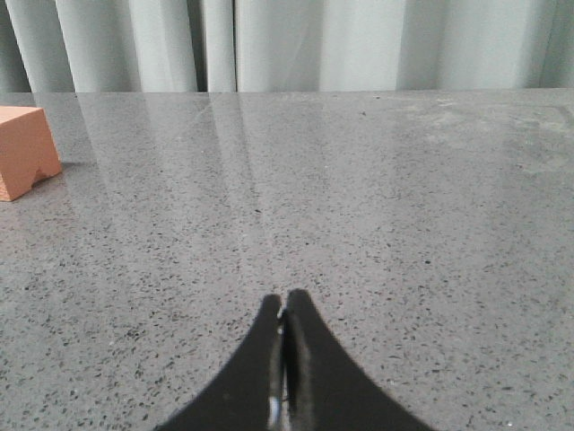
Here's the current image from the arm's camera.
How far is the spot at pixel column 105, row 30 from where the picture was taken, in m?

0.658 m

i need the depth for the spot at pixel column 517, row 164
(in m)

0.385 m

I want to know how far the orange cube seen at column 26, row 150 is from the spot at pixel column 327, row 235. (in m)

0.259 m

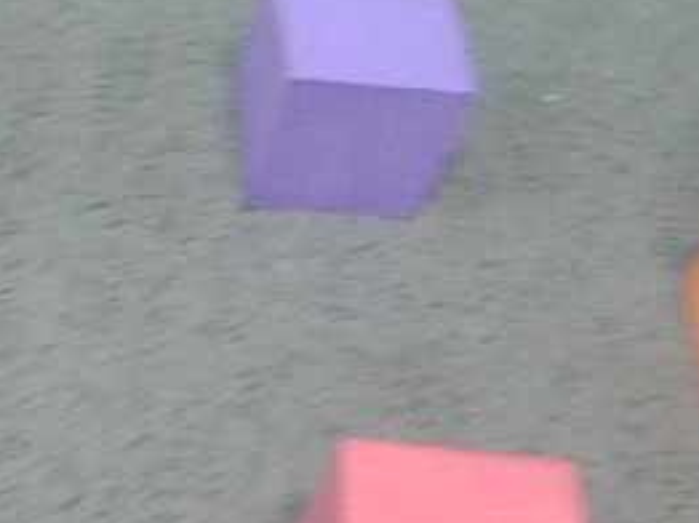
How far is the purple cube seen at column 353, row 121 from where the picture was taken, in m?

0.410 m

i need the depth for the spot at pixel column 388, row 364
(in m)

0.408 m

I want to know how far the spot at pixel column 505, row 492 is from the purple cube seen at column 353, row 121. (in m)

0.140 m

